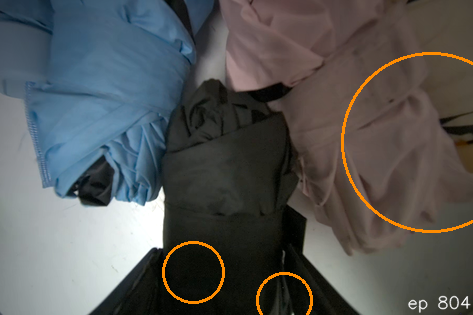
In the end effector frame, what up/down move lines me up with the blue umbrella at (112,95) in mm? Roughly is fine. 76 millimeters up
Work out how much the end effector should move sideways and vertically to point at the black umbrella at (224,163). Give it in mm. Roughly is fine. 0 millimeters to the left, then 54 millimeters up
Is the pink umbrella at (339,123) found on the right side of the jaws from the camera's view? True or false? True
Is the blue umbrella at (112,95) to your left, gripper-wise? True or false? True
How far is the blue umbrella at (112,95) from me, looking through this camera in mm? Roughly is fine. 74 millimeters
